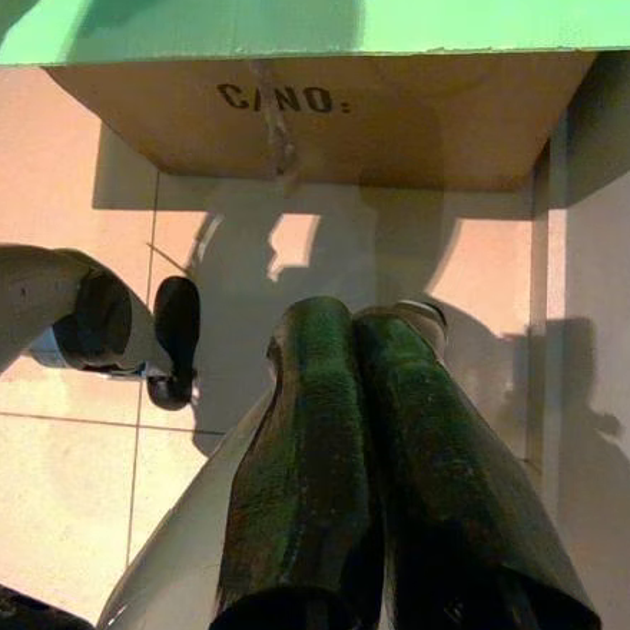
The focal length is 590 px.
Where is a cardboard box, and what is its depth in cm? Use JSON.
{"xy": [335, 122], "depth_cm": 50.4}
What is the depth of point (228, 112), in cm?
51.4
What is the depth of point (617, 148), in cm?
47.1
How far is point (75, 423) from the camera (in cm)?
74.2
